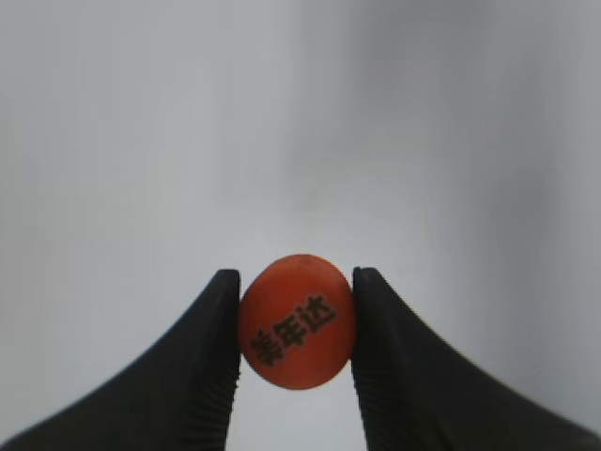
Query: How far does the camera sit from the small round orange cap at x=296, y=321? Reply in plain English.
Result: The small round orange cap at x=296, y=321 appears at a camera distance of 0.106 m.
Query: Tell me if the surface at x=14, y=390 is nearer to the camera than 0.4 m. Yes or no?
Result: Yes.
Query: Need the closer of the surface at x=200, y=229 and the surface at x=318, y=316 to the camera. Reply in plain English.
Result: Of the two, the surface at x=200, y=229 and the surface at x=318, y=316, the one nearest the camera is the surface at x=318, y=316.
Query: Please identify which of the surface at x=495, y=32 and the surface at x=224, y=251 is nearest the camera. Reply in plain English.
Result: Of the surface at x=495, y=32 and the surface at x=224, y=251, the one in front from the camera's view is the surface at x=495, y=32.
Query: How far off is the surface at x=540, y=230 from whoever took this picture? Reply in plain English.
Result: The distance from the camera to the surface at x=540, y=230 is 0.198 m.
